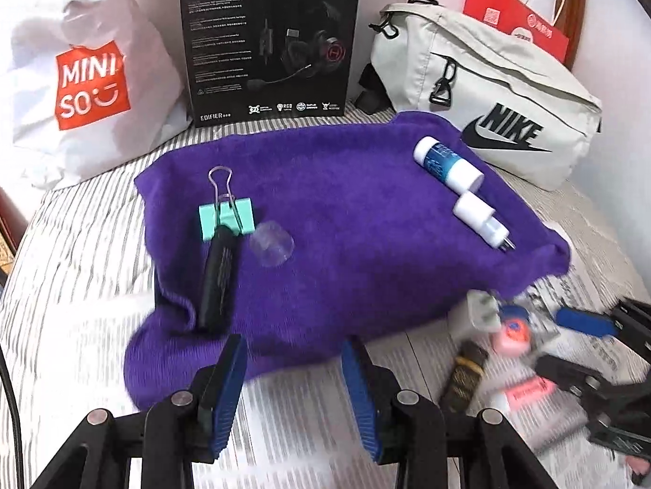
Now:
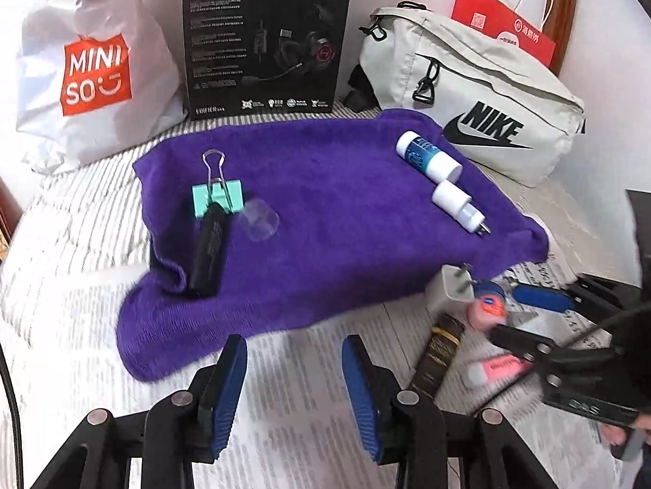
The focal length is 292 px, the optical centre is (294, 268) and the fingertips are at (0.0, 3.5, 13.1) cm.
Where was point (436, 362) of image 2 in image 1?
[459, 395]
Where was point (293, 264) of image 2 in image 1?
[309, 290]
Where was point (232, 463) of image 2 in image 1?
out of view
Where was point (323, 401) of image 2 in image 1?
[343, 440]
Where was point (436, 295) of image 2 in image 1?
[460, 323]
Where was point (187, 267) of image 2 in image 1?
[196, 301]
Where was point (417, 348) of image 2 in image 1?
[439, 378]
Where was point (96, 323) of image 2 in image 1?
[102, 357]
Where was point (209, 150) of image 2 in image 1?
[215, 167]
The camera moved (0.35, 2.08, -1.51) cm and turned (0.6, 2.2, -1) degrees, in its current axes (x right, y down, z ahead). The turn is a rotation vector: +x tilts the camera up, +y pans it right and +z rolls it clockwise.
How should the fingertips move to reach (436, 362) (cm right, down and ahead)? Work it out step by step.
Same point in image 1: (459, 395)
Lens distortion: too large to triangulate
Depth ≈ 16.4 cm
Right of the camera ≈ 9.1 cm
Down from the camera ≈ 6.0 cm
Offset = (right, down, depth) - fingertips = (9.1, 6.0, 16.4) - (0.0, 3.5, 13.1) = (9.1, 2.5, 3.3) cm
Between the fingers? no
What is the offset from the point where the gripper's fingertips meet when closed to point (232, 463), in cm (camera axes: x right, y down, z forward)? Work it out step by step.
Same point in image 1: out of view, so can't triangulate
Depth ≈ 13.0 cm
Right of the camera ≈ -3.3 cm
Down from the camera ≈ 10.5 cm
Offset = (right, down, depth) - fingertips = (-3.3, 10.5, 13.0) - (0.0, 3.5, 13.1) = (-3.3, 7.0, -0.1) cm
Between the fingers? no
